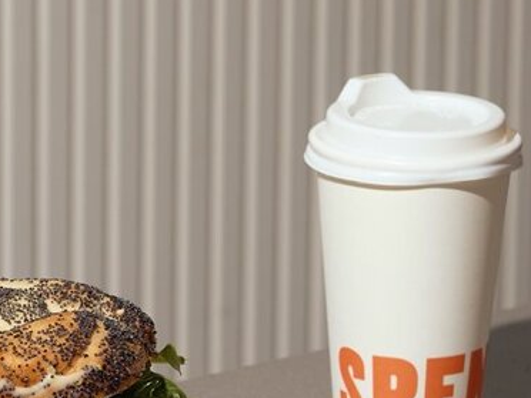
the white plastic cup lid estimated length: 8 cm
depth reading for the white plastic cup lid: 109 cm
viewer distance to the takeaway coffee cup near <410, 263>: 111 cm
